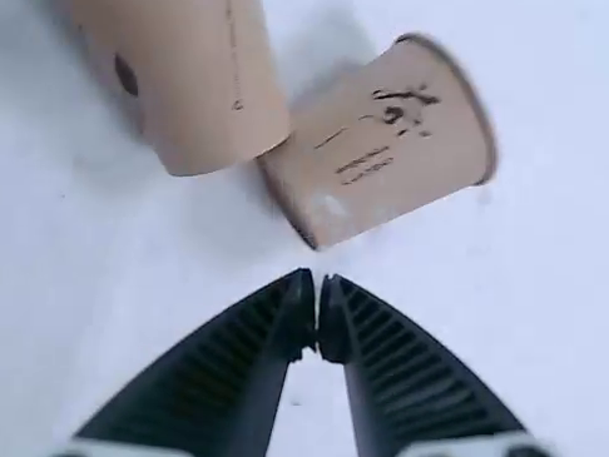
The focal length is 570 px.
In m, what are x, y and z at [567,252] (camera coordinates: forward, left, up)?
(0.383, -0.179, -0.016)

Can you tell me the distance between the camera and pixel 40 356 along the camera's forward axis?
0.238 m

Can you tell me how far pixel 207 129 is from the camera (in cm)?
19.3

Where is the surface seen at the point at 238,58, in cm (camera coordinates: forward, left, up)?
(18.6, 2.2, 5.6)

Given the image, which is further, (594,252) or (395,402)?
(594,252)

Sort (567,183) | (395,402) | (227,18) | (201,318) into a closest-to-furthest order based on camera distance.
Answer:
(395,402) < (227,18) < (201,318) < (567,183)

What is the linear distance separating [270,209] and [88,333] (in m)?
0.095

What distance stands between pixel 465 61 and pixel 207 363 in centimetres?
26.9

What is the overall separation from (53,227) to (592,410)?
389 mm

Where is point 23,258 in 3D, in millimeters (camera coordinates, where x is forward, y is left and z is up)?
(230, 110, -12)

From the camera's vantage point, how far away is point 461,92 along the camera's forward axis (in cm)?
22.0

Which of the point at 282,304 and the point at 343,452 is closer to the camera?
the point at 282,304

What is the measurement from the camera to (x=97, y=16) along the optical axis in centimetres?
17.7

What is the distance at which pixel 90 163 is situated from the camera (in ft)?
0.775

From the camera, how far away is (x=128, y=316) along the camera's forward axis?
25.2 centimetres

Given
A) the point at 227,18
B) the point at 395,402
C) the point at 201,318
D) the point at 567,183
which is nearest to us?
the point at 395,402

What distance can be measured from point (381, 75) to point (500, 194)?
15.6cm

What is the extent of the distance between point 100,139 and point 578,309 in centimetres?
33.3

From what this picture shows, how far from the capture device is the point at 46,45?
22.2 centimetres

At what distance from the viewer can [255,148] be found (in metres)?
0.203

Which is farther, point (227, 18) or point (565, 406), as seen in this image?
point (565, 406)

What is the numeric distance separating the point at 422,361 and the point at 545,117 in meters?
0.304

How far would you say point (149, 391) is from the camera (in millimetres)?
95
